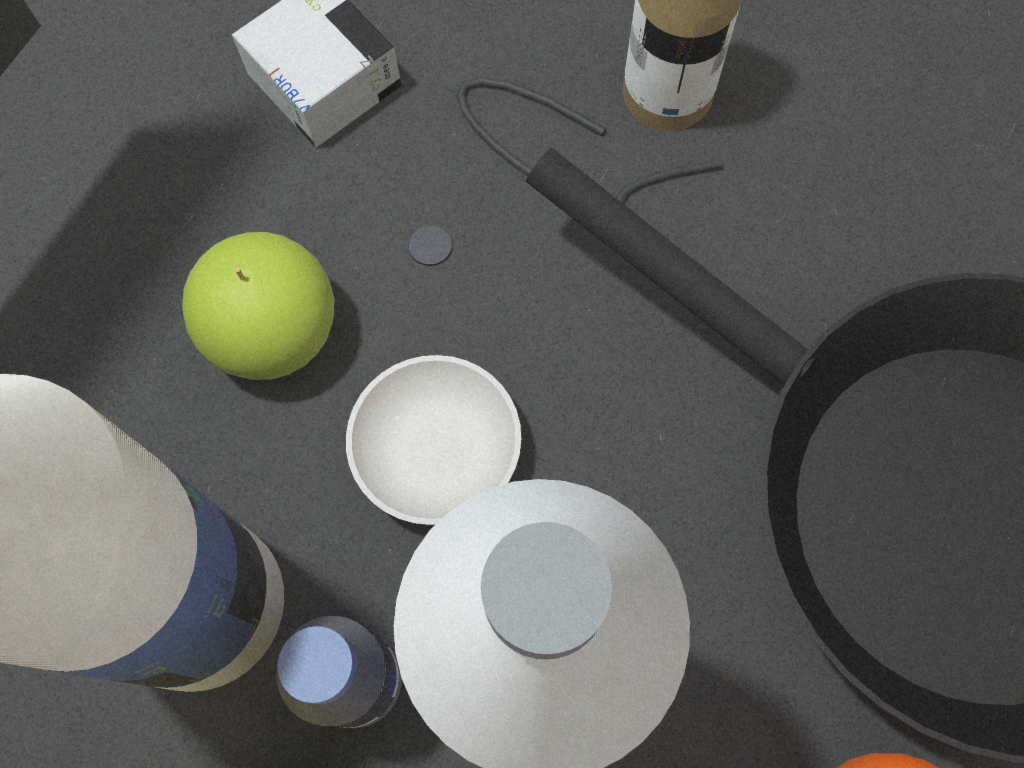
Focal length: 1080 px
**Depth estimate for the box at (318, 63), please. Give it in inches. Digits only.**
24.1

**The box at (318, 63) to the coin at (430, 245), how far in inches? Digits only.**
4.7

**Along the viewing direction, how far away is the bottle at (541, 628) in inches? Digits only.**
9.6

**What's the distance from my viewpoint to point (571, 501) in inches? Digits only.**
12.4

**Of the coin at (430, 245) and point (635, 618), which sits deeper in the scene?**
coin at (430, 245)

**Work out whether point (387, 686) or point (412, 414) is the more distant one.**
point (412, 414)

